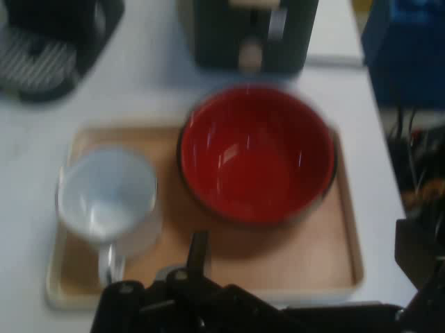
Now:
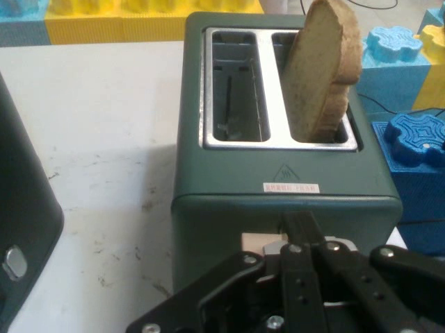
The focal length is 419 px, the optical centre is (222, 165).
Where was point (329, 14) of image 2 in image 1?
out of view
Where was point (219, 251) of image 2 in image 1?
[212, 0]
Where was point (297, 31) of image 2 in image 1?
out of view
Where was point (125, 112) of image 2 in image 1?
out of view
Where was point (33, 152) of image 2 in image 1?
out of view
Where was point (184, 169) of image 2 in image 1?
out of view
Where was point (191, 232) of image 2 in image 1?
out of view
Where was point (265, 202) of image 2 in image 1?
out of view
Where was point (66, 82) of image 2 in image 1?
out of view
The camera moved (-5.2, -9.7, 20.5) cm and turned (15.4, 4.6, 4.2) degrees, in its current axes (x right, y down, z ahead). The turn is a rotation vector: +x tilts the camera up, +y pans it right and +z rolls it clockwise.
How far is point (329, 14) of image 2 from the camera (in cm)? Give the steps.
Match in image 1: out of view, so can't triangulate
Depth by eye ≈ 27.6 cm
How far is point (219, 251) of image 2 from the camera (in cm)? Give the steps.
Match in image 1: (212, 0)
Lens distortion: small
Without the rotation = (212, 0) rotated by (-15.4, -4.6, -4.2) degrees = (172, 122)
Parallax in y = 122 - 251 = -129 px
Pixels from centre = 122 - 165 = -43 px
Depth = (focal length · move down - pixels from centre · move ahead) / parallax = (419 · (-9.7) - (-43) · 20.5) / (-129) = (-4064.3 - (-881.5)) / (-129) = -3182.8 / (-129) = 24.7 cm
